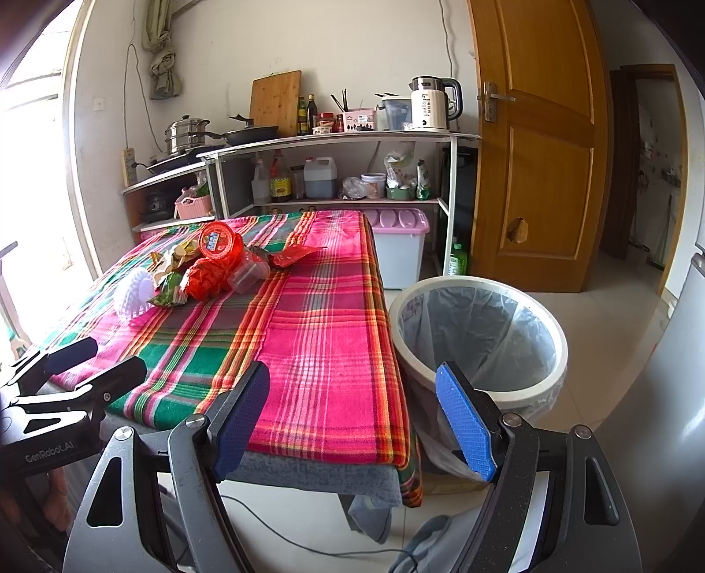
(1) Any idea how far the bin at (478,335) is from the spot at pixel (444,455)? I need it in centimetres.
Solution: 22.3 cm
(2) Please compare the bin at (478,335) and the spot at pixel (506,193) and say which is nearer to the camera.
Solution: the bin at (478,335)
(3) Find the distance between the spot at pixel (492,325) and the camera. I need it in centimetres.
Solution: 40.5 cm
